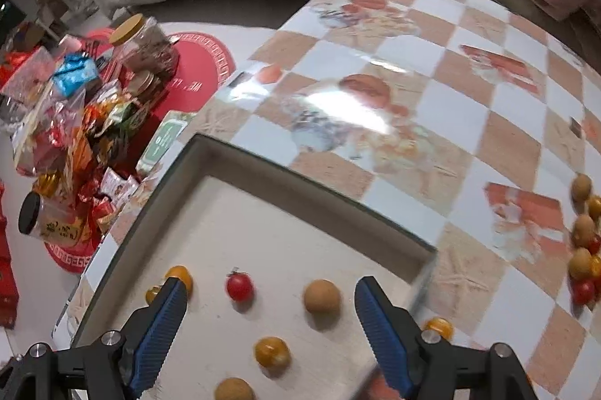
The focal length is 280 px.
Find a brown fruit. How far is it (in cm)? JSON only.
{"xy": [321, 296], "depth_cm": 16.4}
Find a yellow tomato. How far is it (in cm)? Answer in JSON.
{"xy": [271, 352], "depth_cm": 16.1}
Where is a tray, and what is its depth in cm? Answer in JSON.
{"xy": [231, 227], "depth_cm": 22.0}
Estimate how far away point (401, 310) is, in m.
0.09
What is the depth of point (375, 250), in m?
0.18
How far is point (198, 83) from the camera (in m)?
0.59
